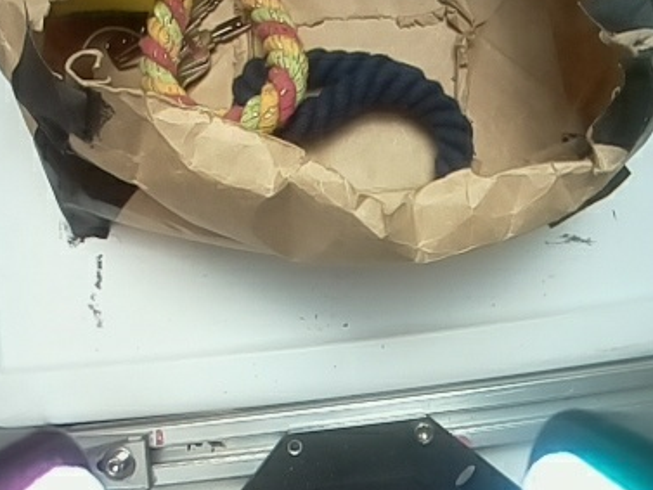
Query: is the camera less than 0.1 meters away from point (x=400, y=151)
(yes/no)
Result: No
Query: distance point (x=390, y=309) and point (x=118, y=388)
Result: 0.140 meters
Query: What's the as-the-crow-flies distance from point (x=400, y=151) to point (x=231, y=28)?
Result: 0.106 meters
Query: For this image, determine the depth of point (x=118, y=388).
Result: 0.274 meters
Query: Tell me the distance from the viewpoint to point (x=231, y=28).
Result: 0.287 meters
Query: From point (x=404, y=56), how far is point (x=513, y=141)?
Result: 0.071 meters
